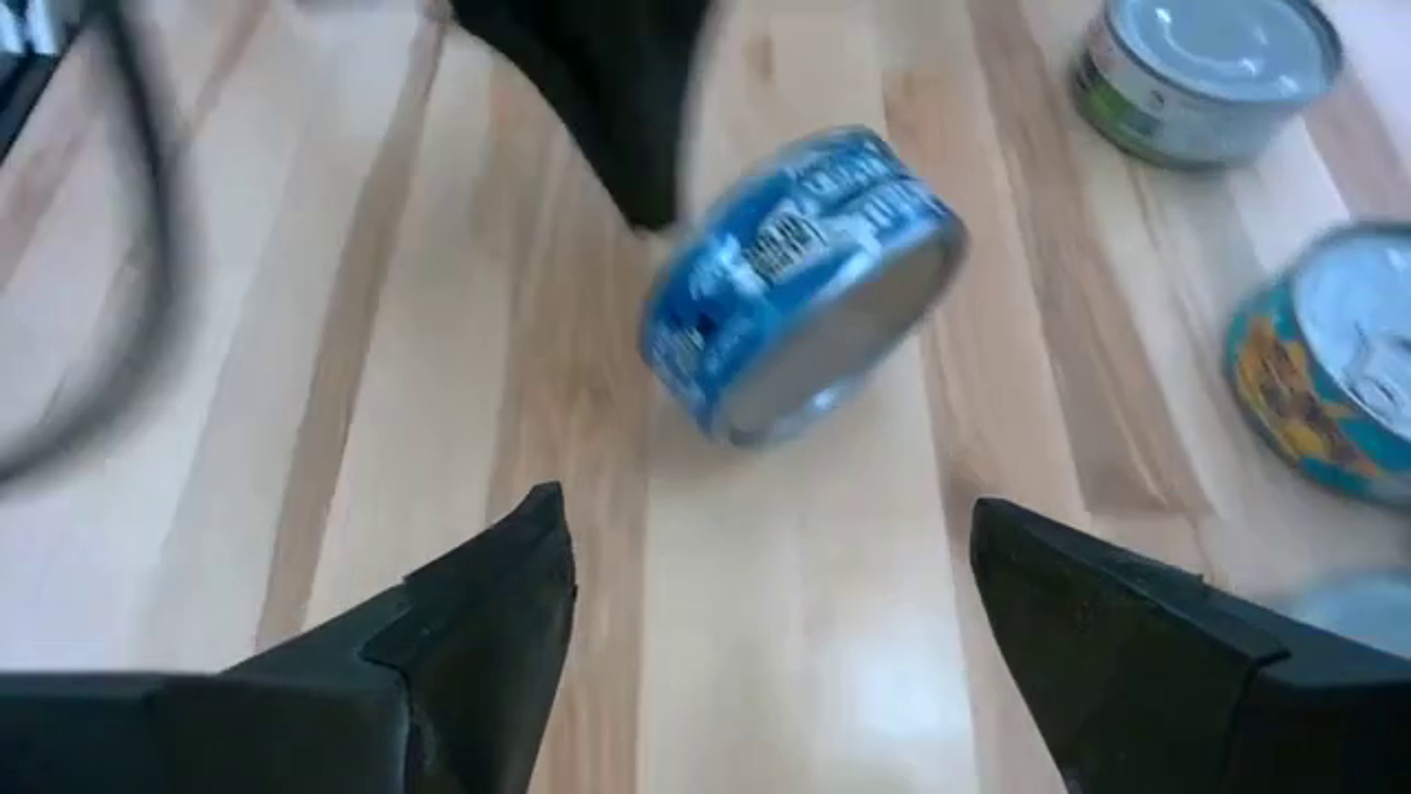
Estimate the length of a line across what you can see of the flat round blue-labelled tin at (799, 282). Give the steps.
True span ≈ 7.4 cm
Edge pixels: (679, 402), (909, 173)
Span in pixels = √((909 - 679)² + (402 - 173)²) = 325 px
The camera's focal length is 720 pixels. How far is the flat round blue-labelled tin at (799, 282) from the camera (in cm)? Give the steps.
Distance from the camera = focal length × true span / span in pixels = 720 × 7.4 / 325 = 16.4 cm
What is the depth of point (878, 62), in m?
0.298
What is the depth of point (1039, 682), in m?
0.088
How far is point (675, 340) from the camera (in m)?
0.164
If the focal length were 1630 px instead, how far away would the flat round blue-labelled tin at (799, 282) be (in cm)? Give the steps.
Distance from the camera = focal length × true span / span in pixels = 1630 × 7.4 / 325 = 37.1 cm
